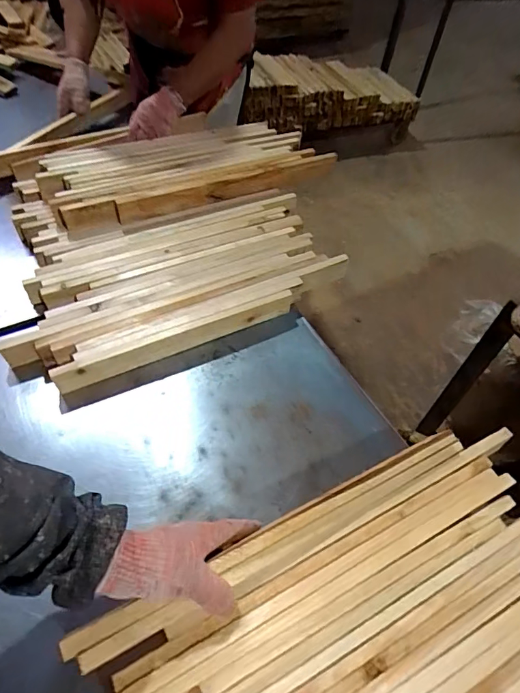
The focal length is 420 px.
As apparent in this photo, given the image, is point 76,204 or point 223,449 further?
point 76,204

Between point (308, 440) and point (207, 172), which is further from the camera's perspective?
point (207, 172)

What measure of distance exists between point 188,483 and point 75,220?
1.721 ft

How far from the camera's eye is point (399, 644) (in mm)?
429

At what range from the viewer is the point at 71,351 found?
0.630 metres

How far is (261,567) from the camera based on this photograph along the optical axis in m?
0.458

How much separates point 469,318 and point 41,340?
0.991 metres

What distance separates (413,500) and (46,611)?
442 mm

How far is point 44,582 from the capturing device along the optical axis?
34.3 centimetres

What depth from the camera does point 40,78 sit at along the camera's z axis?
125.2 centimetres

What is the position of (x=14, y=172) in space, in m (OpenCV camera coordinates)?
(-0.529, -0.375, 0.914)

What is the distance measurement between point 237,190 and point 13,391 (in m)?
0.543

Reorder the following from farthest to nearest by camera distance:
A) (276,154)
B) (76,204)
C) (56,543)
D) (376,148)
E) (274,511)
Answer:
(376,148), (276,154), (76,204), (274,511), (56,543)

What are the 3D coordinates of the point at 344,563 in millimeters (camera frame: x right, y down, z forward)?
(94, 242, 472)

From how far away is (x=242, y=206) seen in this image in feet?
2.782

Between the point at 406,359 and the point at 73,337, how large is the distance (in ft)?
4.013

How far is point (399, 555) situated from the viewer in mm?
483

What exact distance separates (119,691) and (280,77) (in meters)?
2.395

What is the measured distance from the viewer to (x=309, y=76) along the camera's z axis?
2.193 m

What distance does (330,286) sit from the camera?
1.660 m

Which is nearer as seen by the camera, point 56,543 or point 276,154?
point 56,543

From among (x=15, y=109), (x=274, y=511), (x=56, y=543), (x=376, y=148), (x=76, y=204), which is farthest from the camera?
(x=376, y=148)

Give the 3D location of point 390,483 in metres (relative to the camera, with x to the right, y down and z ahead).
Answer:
(0.161, 0.168, 0.521)
